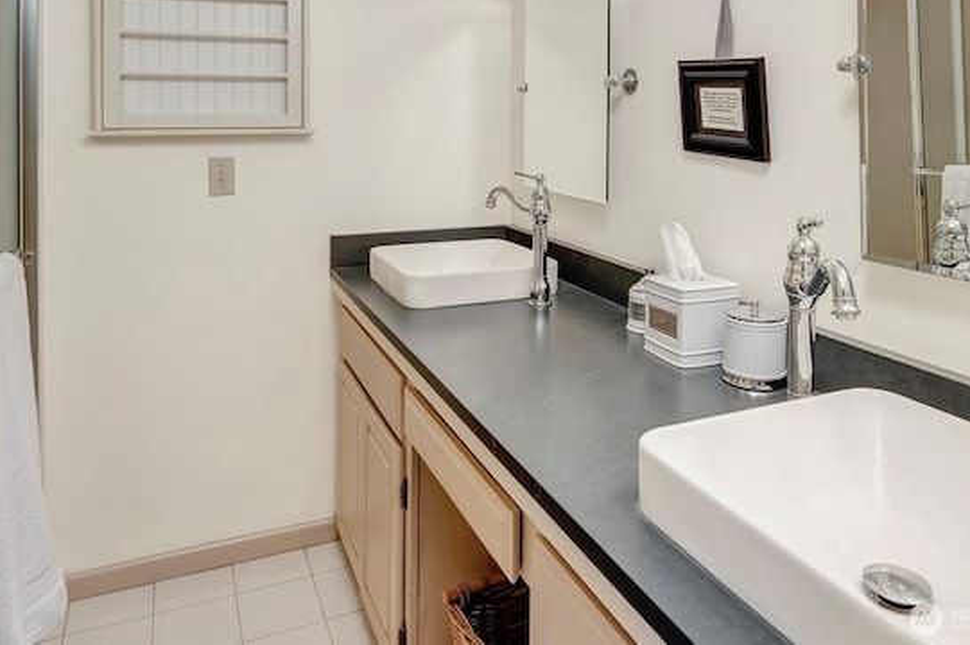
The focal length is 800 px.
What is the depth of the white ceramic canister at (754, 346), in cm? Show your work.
Edge pixels: (755, 302), (755, 392)
True span ≈ 15.5 cm
Apparent span = 392 − 302 = 90 px
Depth = focal length × true span / apparent span = 800 × 15.5 / 90 = 137.8 cm
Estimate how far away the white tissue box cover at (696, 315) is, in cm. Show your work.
Edge pixels: (644, 301), (738, 301)
True span ≈ 17.6 cm
Apparent span = 738 − 644 = 94 px
Depth = focal length × true span / apparent span = 800 × 17.6 / 94 = 149.8 cm
